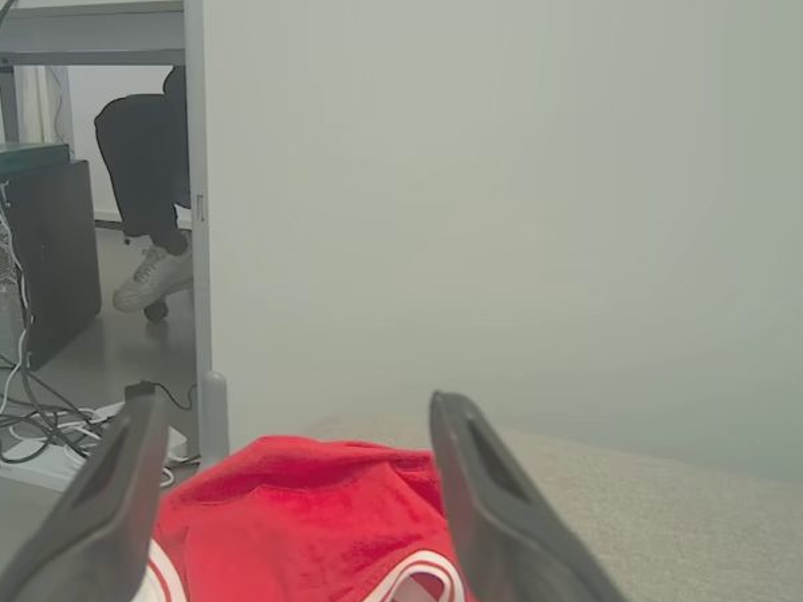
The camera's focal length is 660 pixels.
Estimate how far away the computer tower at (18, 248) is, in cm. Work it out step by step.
Real size ≈ 47.4 cm
Endpoints: (7, 174), (38, 366)
Size in the image = √((38 - 7)² + (366 - 174)²) = 194 px
Depth = focal length · real size / size in the image = 660 · 47.4 / 194 = 161.3 cm
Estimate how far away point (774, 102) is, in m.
0.637
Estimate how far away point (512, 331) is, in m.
0.818
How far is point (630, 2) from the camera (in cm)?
65.7
